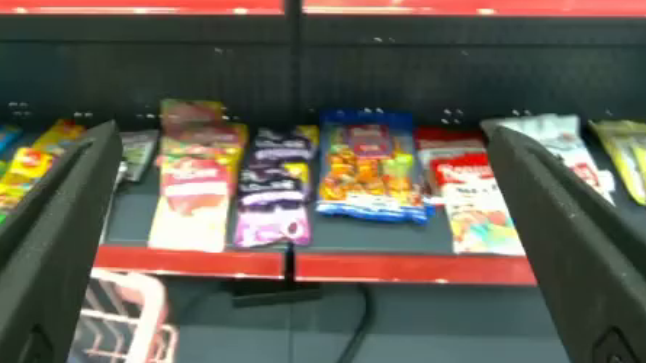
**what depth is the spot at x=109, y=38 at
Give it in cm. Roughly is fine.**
Roughly 73 cm.

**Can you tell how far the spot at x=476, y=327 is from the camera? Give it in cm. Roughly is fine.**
I'd estimate 106 cm.

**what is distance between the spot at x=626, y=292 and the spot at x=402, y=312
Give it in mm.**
1018 mm

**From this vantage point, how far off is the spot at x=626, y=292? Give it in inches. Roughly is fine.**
3 in.

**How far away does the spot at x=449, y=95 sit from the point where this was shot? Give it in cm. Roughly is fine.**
85 cm.

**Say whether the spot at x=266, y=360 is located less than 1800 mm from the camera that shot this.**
yep

